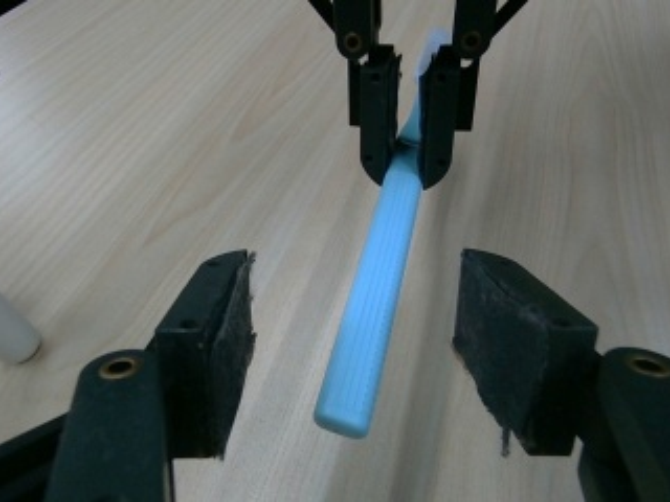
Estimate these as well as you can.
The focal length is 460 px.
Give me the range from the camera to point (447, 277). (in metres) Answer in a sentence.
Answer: Looking through the camera, point (447, 277) is about 0.194 metres away.
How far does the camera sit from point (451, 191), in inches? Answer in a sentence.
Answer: From the viewpoint of this photo, point (451, 191) is 8.9 inches away.
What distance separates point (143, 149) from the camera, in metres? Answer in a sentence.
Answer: The camera is separated from point (143, 149) by 0.272 metres.
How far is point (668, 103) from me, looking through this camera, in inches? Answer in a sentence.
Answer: Point (668, 103) has a depth from the camera of 10.1 inches.
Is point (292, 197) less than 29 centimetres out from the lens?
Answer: yes
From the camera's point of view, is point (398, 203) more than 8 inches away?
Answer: no
